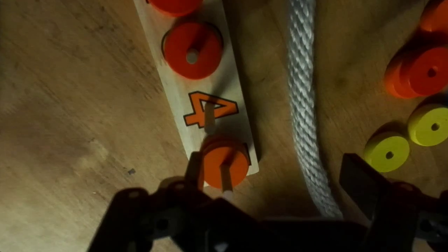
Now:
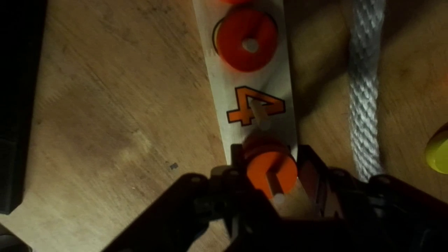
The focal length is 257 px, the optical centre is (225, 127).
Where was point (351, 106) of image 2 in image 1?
[292, 114]
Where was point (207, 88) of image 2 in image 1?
[157, 100]
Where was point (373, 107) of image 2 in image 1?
[310, 115]
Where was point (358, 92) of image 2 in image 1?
[295, 101]
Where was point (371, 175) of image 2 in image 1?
[313, 175]
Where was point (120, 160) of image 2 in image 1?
[79, 168]
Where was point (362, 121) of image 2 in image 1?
[301, 127]
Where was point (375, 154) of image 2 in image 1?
[315, 156]
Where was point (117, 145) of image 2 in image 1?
[75, 153]
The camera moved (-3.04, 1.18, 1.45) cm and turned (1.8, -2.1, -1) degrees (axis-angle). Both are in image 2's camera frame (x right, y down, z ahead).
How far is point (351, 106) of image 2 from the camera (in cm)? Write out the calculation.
In image 1: (292, 114)
Lens distortion: small
Without the rotation = (292, 114) rotated by (-1.8, 2.1, 1) degrees = (302, 123)
Shift in x = 302 − 351 = -49 px
Pixels from centre = 302 − 225 = 77 px
Depth = (focal length × move right − pixels from centre × move ahead) ÷ shift = (257 × (-3.04) − 77 × 1.45) ÷ (-49) = (-781.28 − 111.65) ÷ (-49) = -892.93 ÷ (-49) = 18.2 cm
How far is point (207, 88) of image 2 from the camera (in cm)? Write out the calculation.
In image 1: (157, 100)
Lens distortion: small
Without the rotation = (157, 100) rotated by (-1.8, 2.1, 1) degrees = (168, 107)
Shift in x = 168 − 207 = -39 px
Pixels from centre = 168 − 225 = -57 px
Depth = (focal length × move right − pixels from centre × move ahead) ÷ shift = (257 × (-3.04) − (-57) × 1.45) ÷ (-39) = (-781.28 − (-82.65)) ÷ (-39) = -698.63 ÷ (-39) = 17.9 cm
